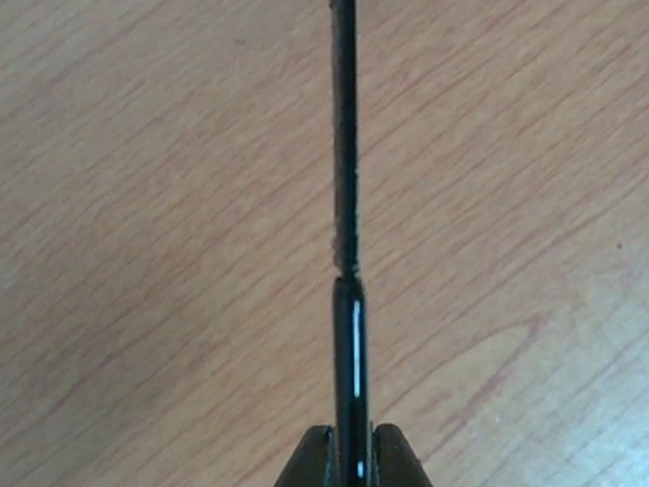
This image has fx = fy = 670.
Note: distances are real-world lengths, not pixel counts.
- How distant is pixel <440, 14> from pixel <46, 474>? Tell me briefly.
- They're about 12.9 centimeters apart.
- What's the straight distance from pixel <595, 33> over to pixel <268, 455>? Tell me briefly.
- Just about 11.7 centimeters.
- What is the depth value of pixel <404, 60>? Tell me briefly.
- 14.4 centimeters from the camera.
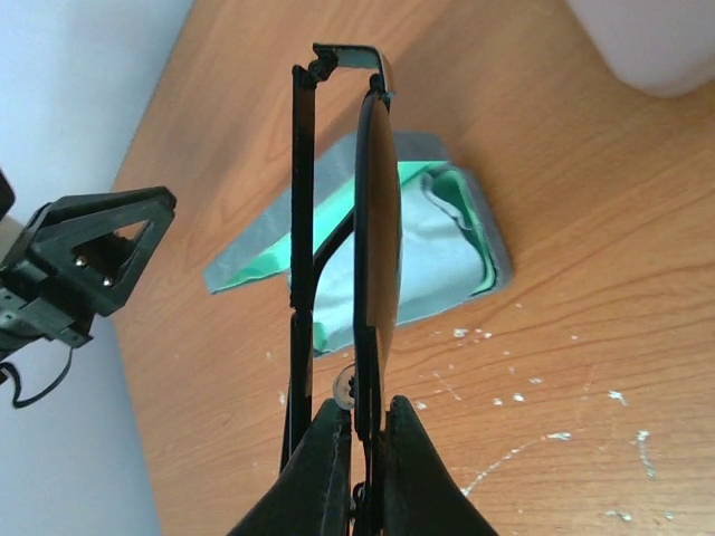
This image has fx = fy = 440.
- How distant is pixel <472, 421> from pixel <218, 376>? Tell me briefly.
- They're about 29.9 centimeters apart.
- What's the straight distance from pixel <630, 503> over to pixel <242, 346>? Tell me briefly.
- Just about 32.0 centimeters.
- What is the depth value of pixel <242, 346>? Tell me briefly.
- 41.1 centimeters from the camera.
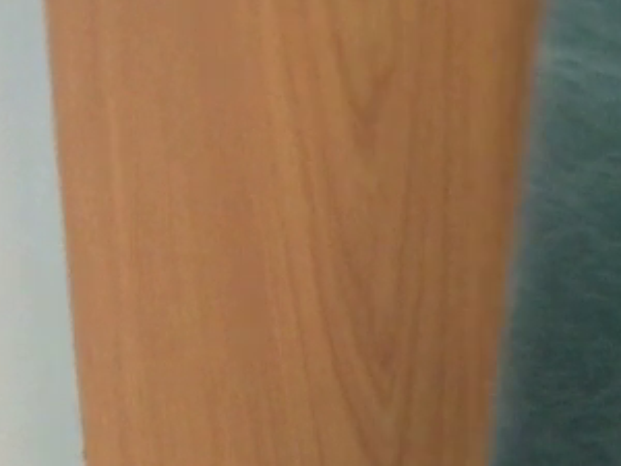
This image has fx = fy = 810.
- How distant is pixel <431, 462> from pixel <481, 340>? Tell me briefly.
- They're about 3.9 centimeters apart.
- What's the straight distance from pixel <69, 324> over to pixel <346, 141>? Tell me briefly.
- Just about 23.1 centimeters.
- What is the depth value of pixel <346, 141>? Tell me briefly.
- 22.4 centimeters from the camera.
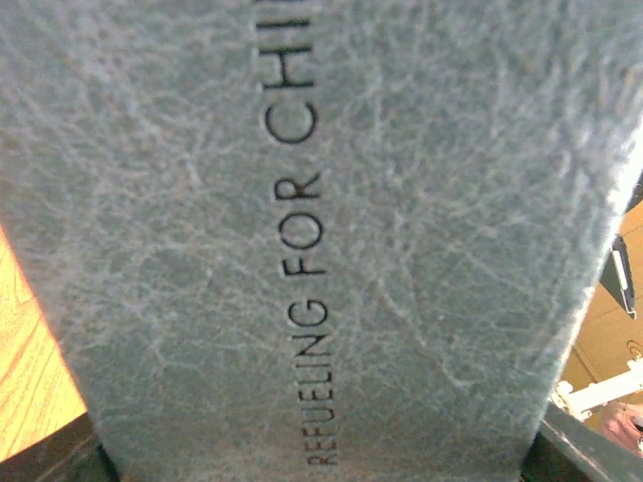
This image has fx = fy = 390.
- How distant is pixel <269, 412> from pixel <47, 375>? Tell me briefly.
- They're about 30.1 centimeters apart.
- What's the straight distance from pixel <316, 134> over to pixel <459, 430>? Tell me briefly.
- Just about 5.0 centimeters.
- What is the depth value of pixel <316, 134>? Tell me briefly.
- 4.3 centimeters from the camera.
